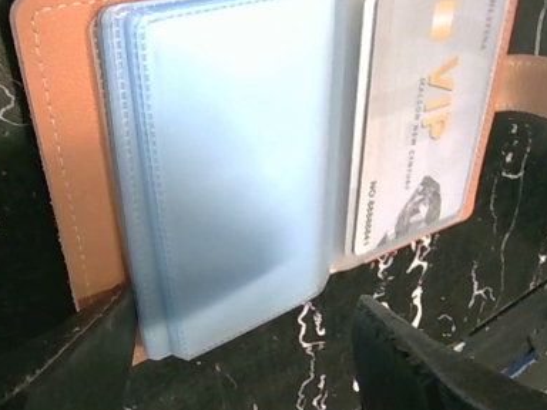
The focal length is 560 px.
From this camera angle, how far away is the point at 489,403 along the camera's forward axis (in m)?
0.076

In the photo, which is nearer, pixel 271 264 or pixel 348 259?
pixel 271 264

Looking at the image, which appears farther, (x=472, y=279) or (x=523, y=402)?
(x=472, y=279)

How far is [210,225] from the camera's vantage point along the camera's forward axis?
0.144 meters

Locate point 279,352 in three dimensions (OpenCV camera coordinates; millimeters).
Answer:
(2, 55, 207)

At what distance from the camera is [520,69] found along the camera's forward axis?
20.0 cm

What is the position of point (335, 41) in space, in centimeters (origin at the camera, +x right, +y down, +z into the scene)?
(1.6, -4.2, 14.6)

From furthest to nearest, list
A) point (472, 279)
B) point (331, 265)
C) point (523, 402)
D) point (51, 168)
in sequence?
point (472, 279) > point (331, 265) > point (51, 168) > point (523, 402)

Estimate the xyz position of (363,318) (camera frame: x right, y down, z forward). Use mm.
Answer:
(21, 27, 134)

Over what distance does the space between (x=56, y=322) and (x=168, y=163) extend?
0.054m

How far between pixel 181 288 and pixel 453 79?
10.8cm

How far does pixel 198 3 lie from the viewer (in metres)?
0.119

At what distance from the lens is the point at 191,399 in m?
0.189

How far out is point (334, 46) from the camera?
14.6cm

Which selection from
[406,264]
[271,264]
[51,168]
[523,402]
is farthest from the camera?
[406,264]

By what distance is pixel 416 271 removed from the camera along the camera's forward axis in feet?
0.784

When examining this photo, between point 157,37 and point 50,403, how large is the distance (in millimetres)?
73

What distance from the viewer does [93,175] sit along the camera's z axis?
127 mm

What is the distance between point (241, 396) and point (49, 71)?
13.9 centimetres

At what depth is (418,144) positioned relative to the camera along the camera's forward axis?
7.28 inches

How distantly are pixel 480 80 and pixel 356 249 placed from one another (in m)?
0.070

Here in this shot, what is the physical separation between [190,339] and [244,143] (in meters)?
0.058

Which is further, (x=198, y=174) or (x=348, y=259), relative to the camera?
(x=348, y=259)
